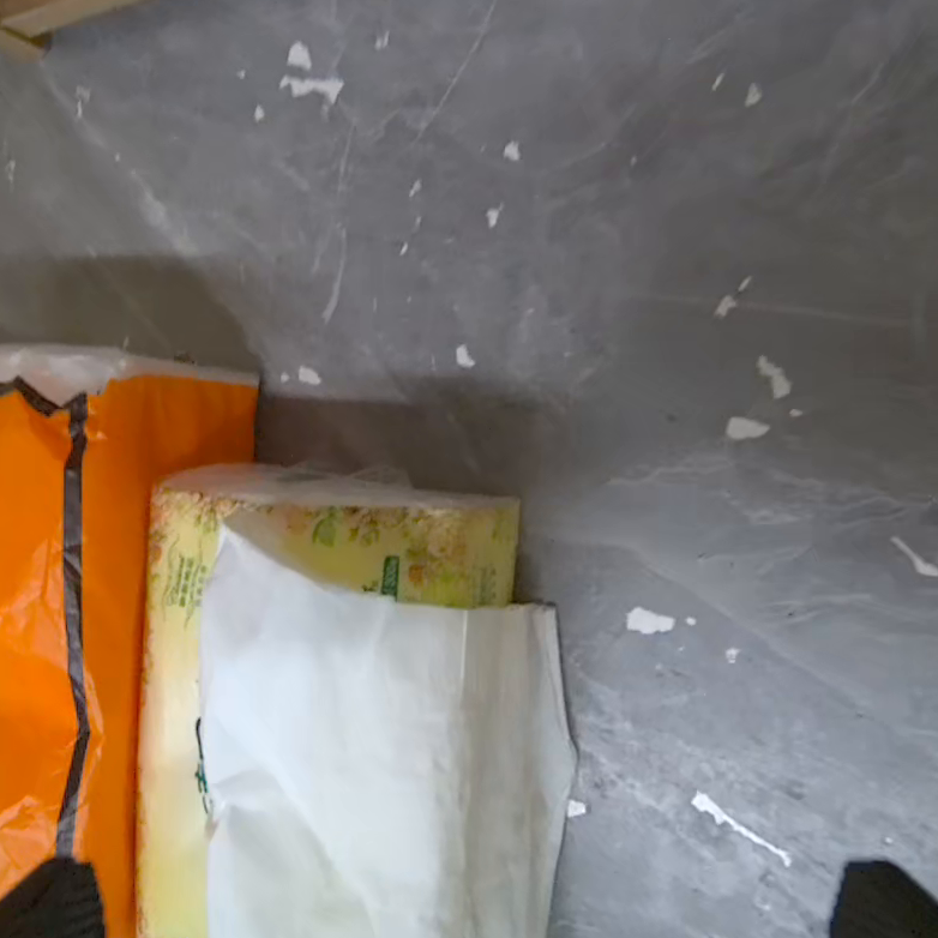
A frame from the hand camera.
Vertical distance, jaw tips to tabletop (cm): 13.3
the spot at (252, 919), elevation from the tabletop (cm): 7.2
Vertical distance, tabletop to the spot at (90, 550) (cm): 7.0
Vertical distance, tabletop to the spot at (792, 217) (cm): 0.0
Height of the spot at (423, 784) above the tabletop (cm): 6.0
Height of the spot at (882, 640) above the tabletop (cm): 0.0
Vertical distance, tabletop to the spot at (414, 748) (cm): 6.2
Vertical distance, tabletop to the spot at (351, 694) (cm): 6.9
